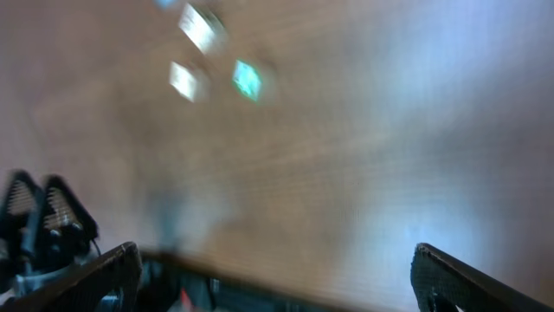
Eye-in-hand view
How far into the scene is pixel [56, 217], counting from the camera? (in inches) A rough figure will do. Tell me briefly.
In this image, the depth of pixel [56, 217] is roughly 12 in.
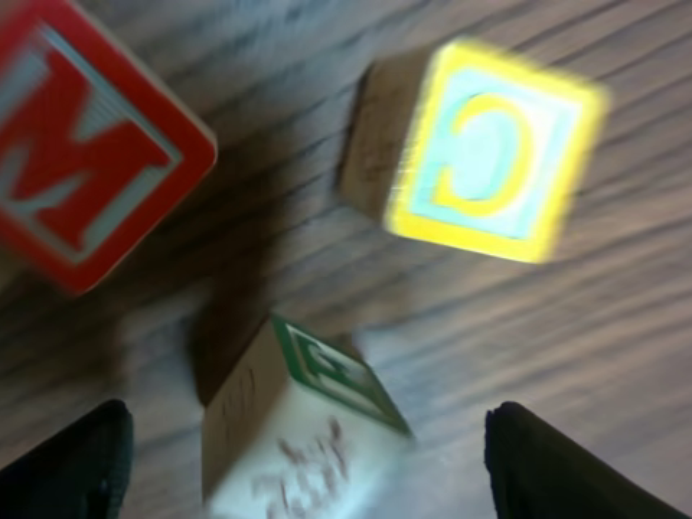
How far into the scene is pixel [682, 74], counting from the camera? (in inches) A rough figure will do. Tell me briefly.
In this image, the depth of pixel [682, 74] is roughly 5 in.
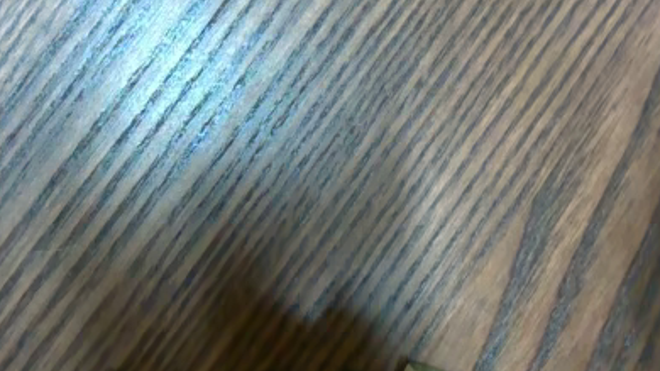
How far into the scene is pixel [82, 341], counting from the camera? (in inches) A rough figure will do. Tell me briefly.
In this image, the depth of pixel [82, 341] is roughly 4 in.
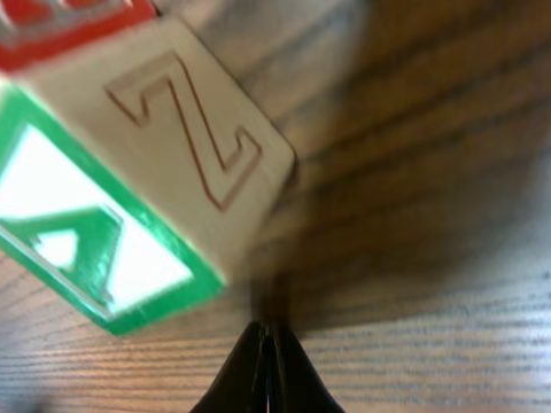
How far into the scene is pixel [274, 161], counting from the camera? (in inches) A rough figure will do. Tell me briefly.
In this image, the depth of pixel [274, 161] is roughly 2 in.
